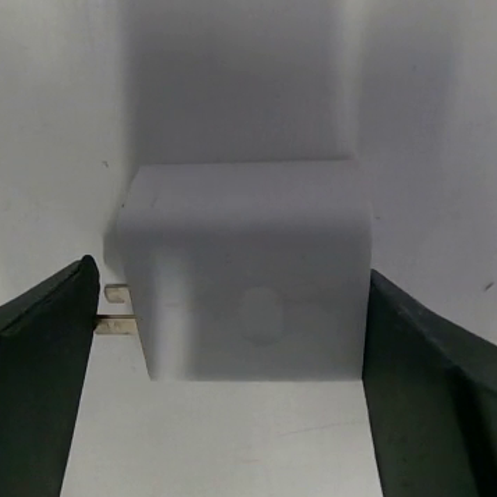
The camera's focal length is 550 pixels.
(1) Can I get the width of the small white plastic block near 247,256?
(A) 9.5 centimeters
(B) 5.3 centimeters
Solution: B
